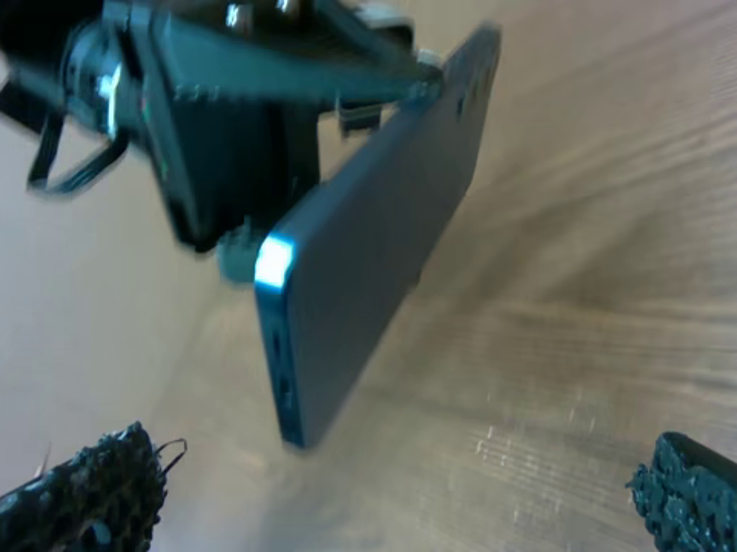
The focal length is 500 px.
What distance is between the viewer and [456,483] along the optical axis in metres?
0.286

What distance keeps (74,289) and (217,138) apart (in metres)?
0.730

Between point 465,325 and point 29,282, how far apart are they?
704 millimetres

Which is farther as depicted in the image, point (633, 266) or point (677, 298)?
point (633, 266)

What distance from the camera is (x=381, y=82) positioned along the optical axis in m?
0.137

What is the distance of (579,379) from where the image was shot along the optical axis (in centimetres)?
25.3

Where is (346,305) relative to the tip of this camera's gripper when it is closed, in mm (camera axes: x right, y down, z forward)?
(-13, -27, 32)

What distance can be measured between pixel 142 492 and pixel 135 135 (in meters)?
0.153

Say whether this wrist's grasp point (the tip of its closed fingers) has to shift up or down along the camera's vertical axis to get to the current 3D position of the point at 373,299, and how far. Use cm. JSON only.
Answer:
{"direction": "up", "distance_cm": 2.8}

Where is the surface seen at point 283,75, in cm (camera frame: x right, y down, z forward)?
(-2.4, -5.7, 14.4)

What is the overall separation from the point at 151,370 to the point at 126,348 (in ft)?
0.168

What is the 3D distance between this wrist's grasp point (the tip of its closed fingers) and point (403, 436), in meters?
0.260

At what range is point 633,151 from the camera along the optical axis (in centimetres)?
29.8

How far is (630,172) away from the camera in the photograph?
0.292 metres

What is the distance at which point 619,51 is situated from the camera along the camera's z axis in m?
0.354

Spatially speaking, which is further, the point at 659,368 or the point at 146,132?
the point at 659,368

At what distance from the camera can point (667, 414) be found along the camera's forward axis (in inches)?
8.24

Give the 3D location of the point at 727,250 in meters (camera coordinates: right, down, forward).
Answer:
(0.171, -0.012, 0.221)

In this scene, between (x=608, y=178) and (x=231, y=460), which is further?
(x=231, y=460)

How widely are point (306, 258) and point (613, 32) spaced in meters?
0.388

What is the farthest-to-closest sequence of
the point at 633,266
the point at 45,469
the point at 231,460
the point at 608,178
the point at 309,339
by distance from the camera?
1. the point at 45,469
2. the point at 231,460
3. the point at 608,178
4. the point at 633,266
5. the point at 309,339

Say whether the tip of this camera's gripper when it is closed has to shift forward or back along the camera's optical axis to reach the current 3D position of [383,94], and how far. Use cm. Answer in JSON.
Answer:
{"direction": "forward", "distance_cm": 4.5}

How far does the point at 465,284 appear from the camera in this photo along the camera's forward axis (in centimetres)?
36.8

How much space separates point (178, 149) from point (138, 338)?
2.435 ft

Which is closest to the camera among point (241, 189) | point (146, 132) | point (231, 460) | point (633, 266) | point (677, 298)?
point (146, 132)

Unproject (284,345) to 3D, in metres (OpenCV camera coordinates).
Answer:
(-0.017, 0.015, 0.106)

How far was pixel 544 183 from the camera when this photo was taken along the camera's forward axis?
352 mm
